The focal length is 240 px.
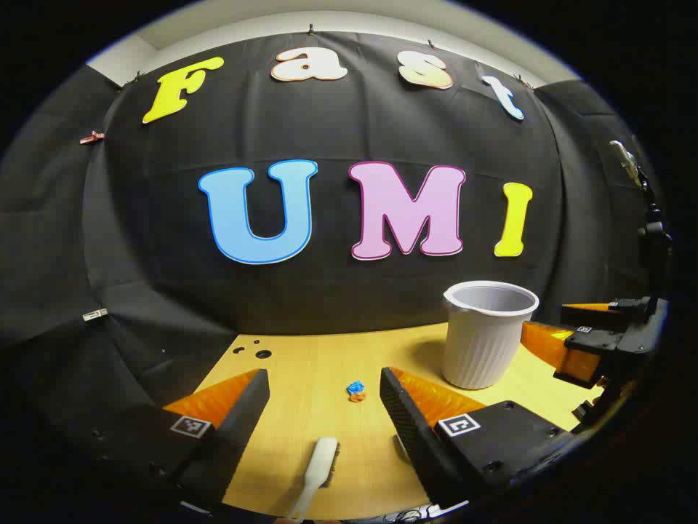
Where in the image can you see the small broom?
[317, 469]

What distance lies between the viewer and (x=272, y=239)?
0.597 m

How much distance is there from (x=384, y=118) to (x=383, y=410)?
0.846 meters

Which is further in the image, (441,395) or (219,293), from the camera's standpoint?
(219,293)

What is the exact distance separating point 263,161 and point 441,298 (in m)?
0.718

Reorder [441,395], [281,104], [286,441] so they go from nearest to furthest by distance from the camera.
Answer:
1. [441,395]
2. [286,441]
3. [281,104]

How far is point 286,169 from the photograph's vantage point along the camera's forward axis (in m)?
0.549

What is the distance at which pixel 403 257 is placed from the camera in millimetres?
674

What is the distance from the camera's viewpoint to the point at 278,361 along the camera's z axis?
0.608 meters

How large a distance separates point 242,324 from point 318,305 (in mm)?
265

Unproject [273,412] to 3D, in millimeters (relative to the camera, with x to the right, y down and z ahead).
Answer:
(-159, 383, 398)

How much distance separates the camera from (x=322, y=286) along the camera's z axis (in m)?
0.670

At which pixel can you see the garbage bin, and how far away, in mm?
[488, 335], 380 mm

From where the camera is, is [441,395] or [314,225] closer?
[441,395]

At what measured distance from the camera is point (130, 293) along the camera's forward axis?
0.455 metres

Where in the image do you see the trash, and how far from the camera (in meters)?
(356, 391), 0.475 meters

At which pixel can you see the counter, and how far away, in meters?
(294, 378), 0.535 meters

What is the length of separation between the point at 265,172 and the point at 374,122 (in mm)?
344

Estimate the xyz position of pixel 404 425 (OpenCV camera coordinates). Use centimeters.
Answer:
(3.3, 9.7, 9.1)

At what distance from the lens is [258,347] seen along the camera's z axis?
2.217 feet

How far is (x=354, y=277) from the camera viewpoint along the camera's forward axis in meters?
0.675
